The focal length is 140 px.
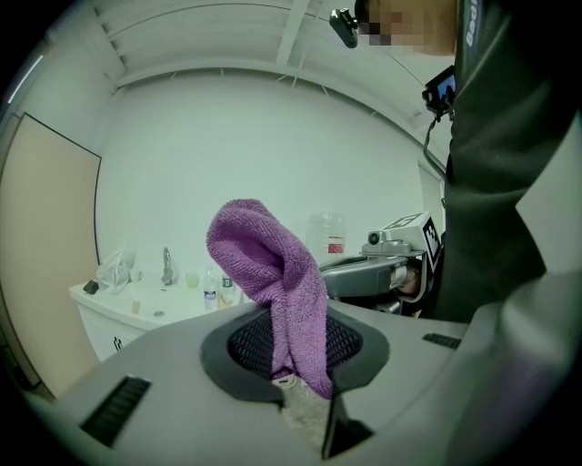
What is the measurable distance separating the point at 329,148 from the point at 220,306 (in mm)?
1395

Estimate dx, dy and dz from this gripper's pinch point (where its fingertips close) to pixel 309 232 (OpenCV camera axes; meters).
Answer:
(0.119, -0.054, 0.819)

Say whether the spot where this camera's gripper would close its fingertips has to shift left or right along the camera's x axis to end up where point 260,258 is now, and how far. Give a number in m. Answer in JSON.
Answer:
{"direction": "left", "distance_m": 0.029}

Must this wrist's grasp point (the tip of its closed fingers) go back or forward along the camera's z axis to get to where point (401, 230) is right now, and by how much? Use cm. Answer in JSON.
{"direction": "forward", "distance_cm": 4.1}

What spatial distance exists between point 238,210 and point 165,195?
1115mm

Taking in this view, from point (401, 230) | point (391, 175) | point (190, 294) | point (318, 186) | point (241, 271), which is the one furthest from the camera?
point (391, 175)

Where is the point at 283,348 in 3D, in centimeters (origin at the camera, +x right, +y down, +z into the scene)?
(-0.5, 7.6, 7.5)

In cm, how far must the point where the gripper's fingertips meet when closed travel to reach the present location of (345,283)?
4.3

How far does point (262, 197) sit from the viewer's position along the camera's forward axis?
0.93m

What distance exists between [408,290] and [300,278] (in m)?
0.15

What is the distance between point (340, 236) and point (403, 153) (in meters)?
1.68

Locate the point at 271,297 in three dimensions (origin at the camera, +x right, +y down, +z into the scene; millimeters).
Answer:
(-13, 41, 83)

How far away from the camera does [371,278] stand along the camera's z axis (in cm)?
11.5

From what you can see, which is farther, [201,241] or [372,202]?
[372,202]

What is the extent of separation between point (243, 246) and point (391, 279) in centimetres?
14.4

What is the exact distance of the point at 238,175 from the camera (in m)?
0.89

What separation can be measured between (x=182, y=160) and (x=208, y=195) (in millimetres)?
363

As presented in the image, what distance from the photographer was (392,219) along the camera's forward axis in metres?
1.27

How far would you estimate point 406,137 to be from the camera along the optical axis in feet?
4.67

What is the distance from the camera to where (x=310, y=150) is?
1030mm

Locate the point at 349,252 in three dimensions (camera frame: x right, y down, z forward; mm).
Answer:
(501, 171, 1116)

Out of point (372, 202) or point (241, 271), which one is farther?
point (372, 202)

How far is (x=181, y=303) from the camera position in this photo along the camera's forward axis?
62.7 cm

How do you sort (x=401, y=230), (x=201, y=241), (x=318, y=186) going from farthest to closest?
(x=318, y=186), (x=201, y=241), (x=401, y=230)

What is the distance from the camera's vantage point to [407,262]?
0.424 feet

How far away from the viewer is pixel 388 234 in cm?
17.1

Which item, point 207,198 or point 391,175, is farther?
point 391,175
